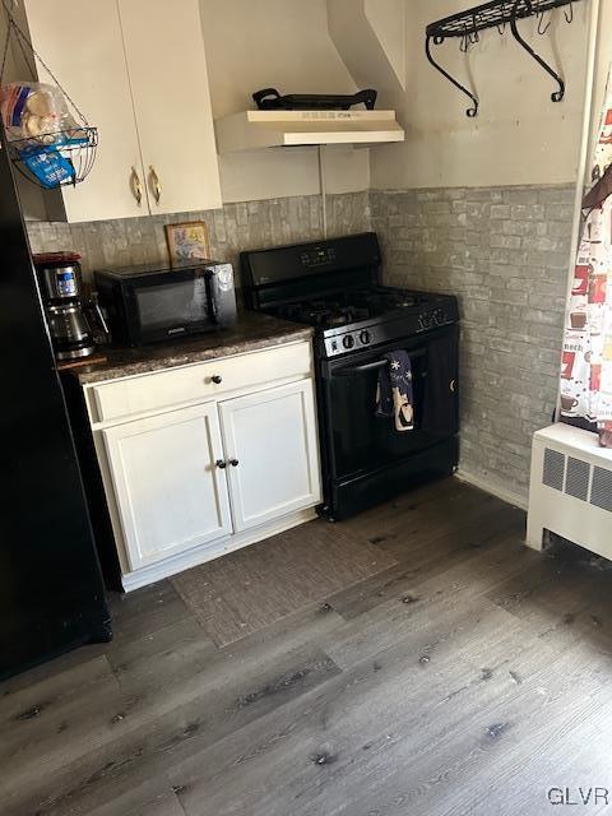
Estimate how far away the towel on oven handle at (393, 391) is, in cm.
272.9
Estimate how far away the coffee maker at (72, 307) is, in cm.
219.5
